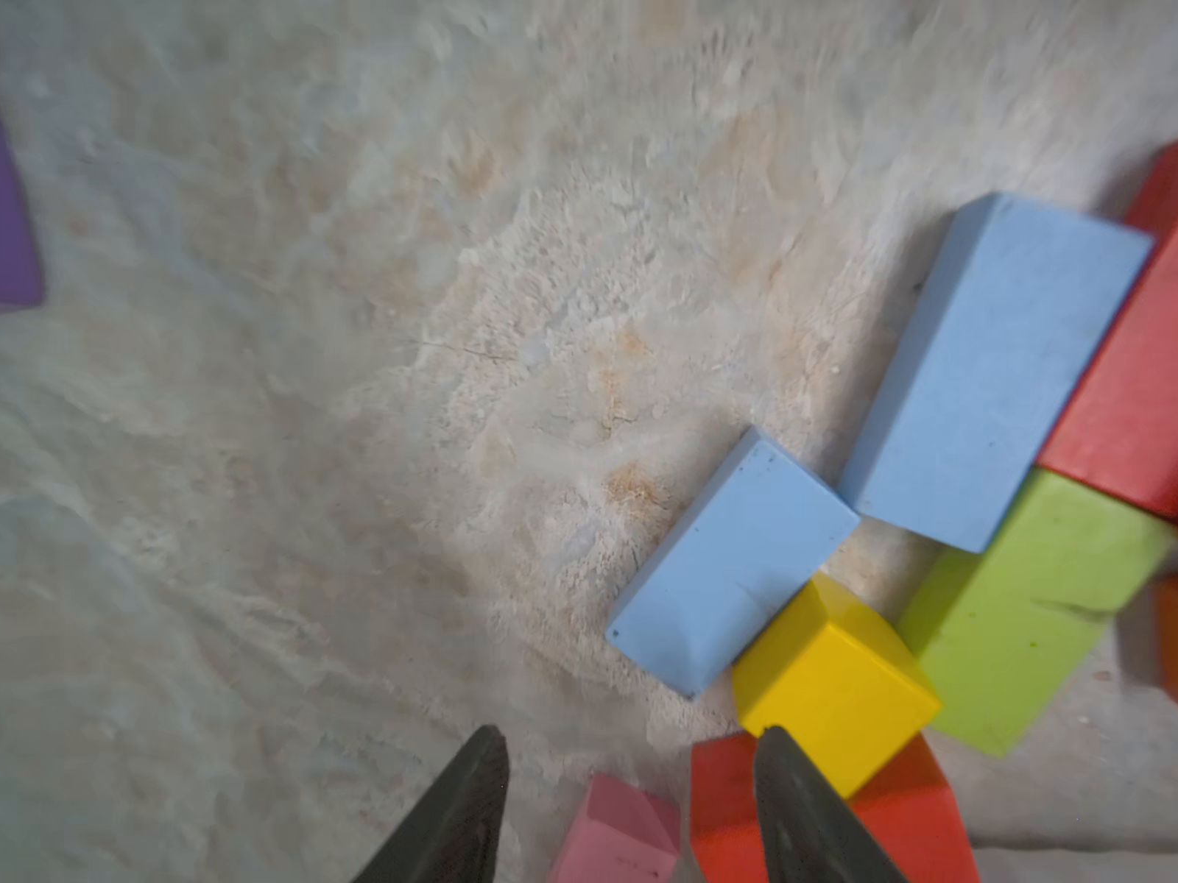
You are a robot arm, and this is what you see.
**Question:** Depth estimate for the small blue block near (763, 525), please. In millimetres, please. No need to be exact.
**Answer:** 107 mm

**Question:** How far should the jaws open to grab the small blue block near (763, 525), in millimetres? No need to be exact.
**Answer:** 29 mm

**Question:** Please tell me how long the small blue block near (763, 525) is. In millimetres, please. No need to be exact.
**Answer:** 58 mm

**Question:** From where this photo was taken, how far away is the yellow block near (827, 675), in millimetres? No need to be exact.
**Answer:** 99 mm

**Question:** What's the as-the-crow-flies distance from the yellow block near (827, 675) to the small blue block near (763, 525), in millimetres? No need to be exact.
**Answer:** 30 mm

